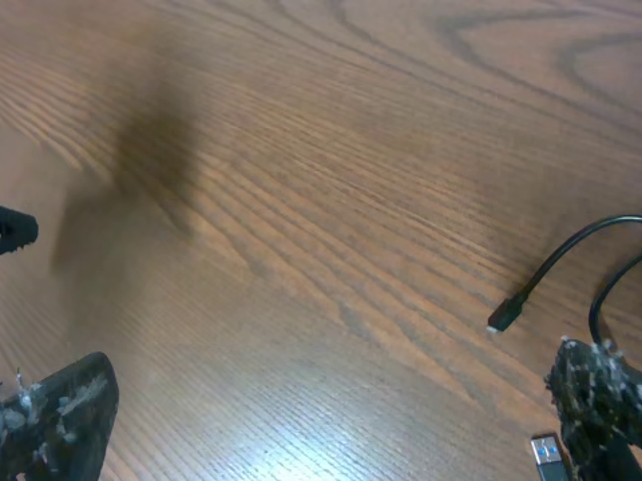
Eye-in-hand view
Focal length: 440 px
| distance camera to the point at column 274, row 337 (cm) | 30.9 |
| spatial distance the point at column 405, row 414 to the point at column 36, row 418 (cm) | 23.2 |
| the point at column 423, row 59 camera range (cm) | 34.2 |
